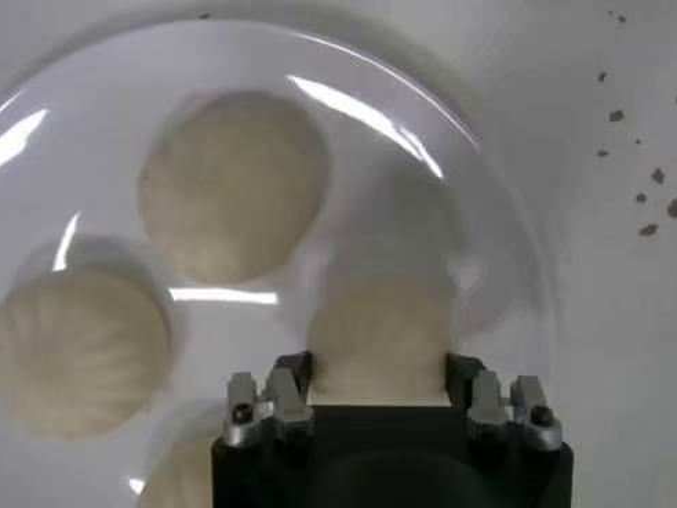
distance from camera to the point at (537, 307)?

9.3 in

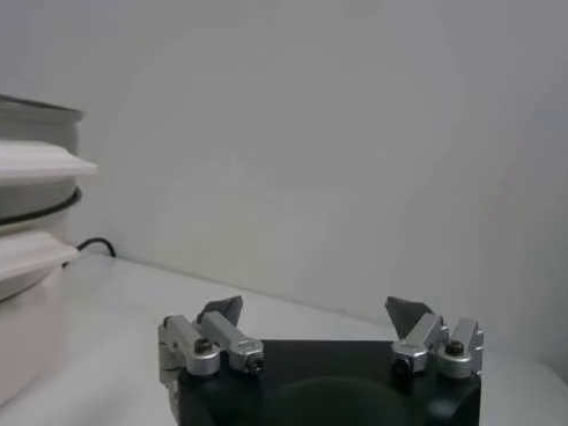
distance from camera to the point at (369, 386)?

5.3 in

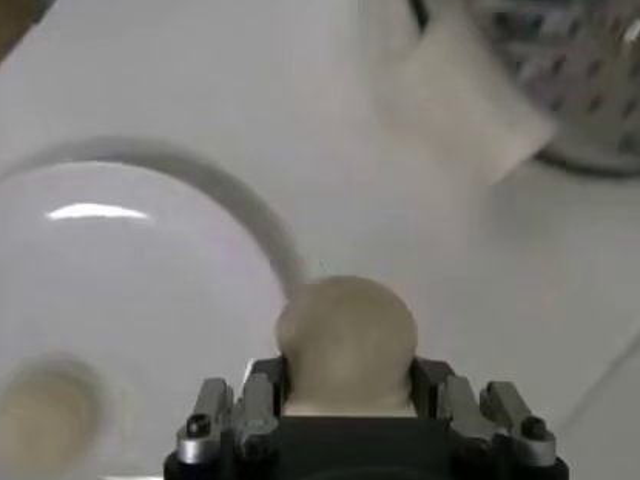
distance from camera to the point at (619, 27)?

12.5 in

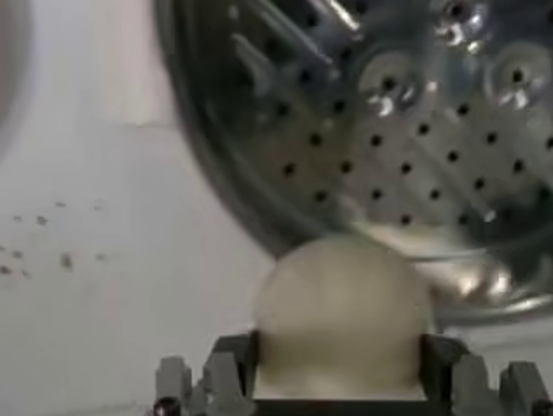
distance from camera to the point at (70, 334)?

20.6 in

